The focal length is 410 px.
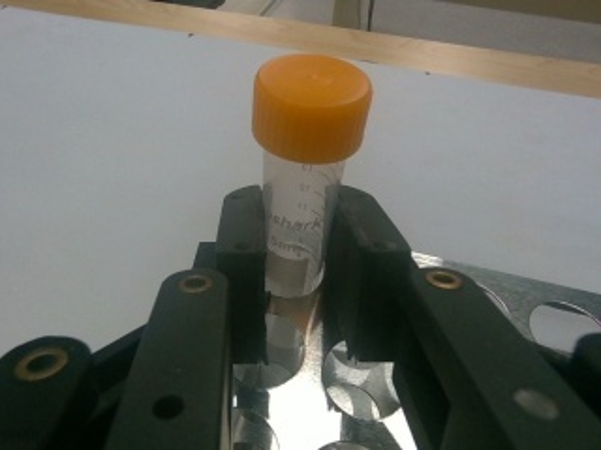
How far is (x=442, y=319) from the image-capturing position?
6.5 centimetres

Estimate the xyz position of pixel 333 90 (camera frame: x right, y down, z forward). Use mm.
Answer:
(5, -20, 62)

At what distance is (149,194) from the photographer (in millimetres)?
224

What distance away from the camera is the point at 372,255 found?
0.252 ft

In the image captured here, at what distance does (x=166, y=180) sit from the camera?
0.232 m

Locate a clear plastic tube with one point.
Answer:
(301, 229)

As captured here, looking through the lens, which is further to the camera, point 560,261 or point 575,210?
point 575,210

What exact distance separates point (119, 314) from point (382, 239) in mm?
141

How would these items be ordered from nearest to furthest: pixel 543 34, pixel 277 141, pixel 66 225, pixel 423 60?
pixel 277 141
pixel 66 225
pixel 423 60
pixel 543 34

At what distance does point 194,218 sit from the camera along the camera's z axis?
0.215m

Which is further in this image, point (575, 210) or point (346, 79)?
point (575, 210)

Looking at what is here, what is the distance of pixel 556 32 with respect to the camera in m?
1.983

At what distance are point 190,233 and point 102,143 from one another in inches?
3.92

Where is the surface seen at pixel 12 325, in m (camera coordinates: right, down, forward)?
(-0.126, 0.044, 0.168)

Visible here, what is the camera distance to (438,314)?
66 millimetres

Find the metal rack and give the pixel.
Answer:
(526, 300)

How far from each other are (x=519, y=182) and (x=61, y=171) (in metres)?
0.271

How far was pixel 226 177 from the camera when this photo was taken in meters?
0.237

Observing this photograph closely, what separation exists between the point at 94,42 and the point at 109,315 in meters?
0.271
